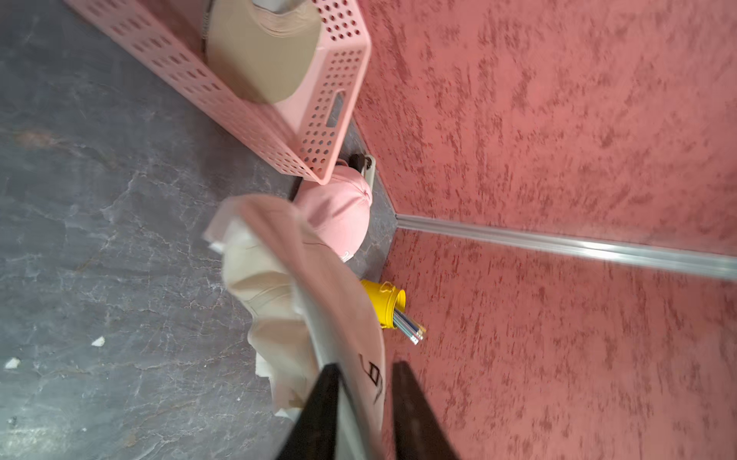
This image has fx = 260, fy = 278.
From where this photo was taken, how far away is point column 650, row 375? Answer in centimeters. 56 centimeters
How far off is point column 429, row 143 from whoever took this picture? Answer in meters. 0.59 meters
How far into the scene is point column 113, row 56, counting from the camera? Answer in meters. 0.22 meters
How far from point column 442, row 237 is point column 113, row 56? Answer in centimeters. 82 centimeters
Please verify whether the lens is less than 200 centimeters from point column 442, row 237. yep
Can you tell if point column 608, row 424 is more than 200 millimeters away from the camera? yep
